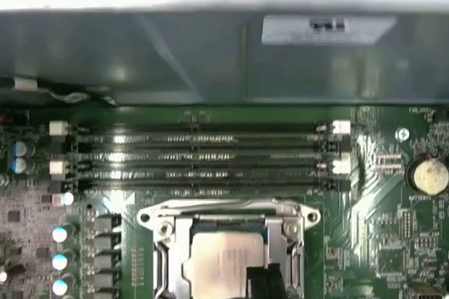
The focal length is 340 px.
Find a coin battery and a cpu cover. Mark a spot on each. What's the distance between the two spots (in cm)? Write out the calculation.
Coin battery: pixel (429, 175), depth ~ 18.6 cm
Cpu cover: pixel (230, 213), depth ~ 18.6 cm
Gap across the image ~ 11.2 cm
Depth gap = 18.6 - 18.6 = 0.0 cm
Distance = sqrt(gap across the image**2 + depth gap**2) = sqrt(11.2**2 + 0.0**2) = 11.2 cm
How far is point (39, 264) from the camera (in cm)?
18.8
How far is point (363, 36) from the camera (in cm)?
8.5
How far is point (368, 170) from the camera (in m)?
0.191
